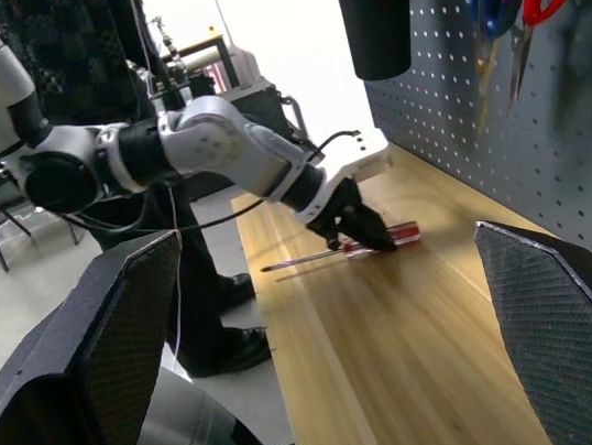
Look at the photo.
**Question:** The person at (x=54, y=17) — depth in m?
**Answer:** about 0.818 m

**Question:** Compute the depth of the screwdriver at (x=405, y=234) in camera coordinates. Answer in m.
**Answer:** about 0.477 m

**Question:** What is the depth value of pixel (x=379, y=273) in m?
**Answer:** about 0.445 m

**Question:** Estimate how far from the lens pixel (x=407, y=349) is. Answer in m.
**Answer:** about 0.351 m

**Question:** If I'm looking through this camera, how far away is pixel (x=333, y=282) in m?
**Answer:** about 0.459 m

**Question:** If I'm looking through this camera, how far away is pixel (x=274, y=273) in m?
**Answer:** about 0.509 m

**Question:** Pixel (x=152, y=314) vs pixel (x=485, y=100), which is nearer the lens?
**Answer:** pixel (x=152, y=314)

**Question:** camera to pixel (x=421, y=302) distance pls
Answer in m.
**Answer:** about 0.392 m

